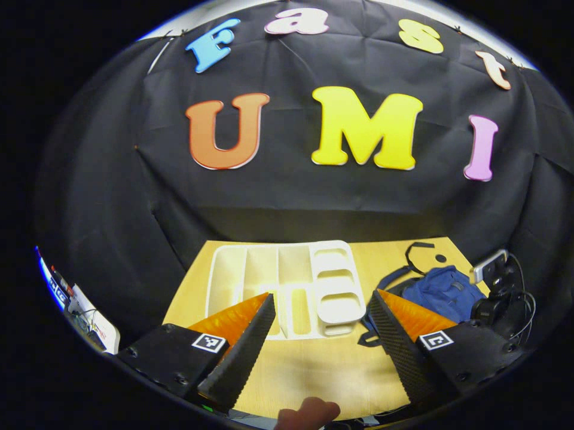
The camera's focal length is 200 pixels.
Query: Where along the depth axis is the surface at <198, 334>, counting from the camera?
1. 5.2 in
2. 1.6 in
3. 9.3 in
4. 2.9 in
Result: 4
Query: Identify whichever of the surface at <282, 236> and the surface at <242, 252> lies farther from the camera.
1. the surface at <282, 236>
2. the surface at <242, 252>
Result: 1
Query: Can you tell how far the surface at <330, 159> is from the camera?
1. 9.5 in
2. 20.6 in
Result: 2
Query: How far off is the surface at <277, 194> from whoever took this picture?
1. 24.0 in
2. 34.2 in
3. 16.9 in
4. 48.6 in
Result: 1
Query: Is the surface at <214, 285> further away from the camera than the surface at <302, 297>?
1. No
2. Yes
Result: 1
